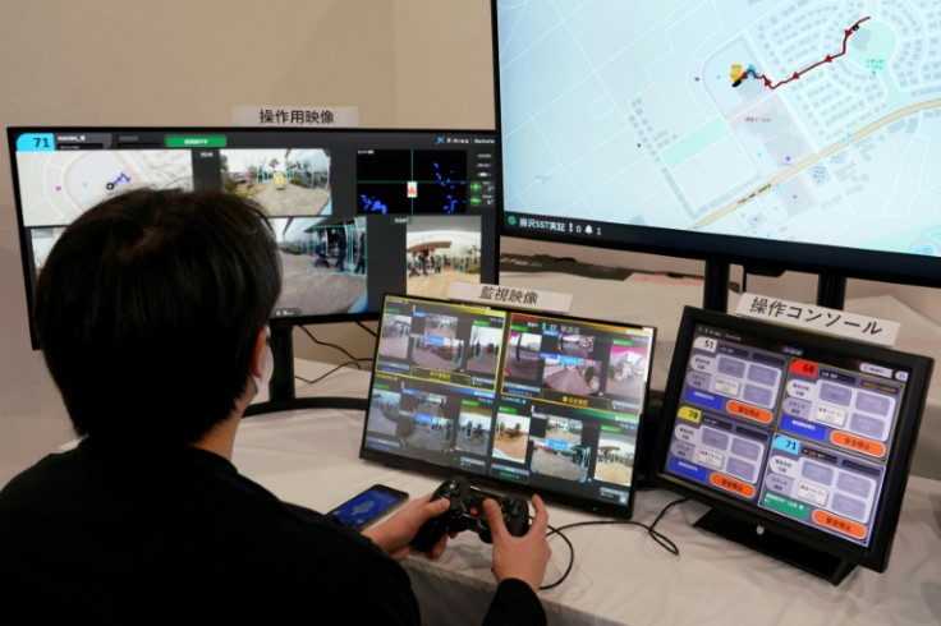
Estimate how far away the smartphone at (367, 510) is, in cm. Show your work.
Opposite edges: (326, 514), (409, 495)
Physical size parallel to the image plane ≈ 12.8 cm
Size in pixels = √((409 − 326)² + (514 − 495)²) = 85 px
Focal length ≈ 800 px
Depth = focal length × physical size ÷ size in pixels = 800 × 12.8 ÷ 85 = 120.5 cm
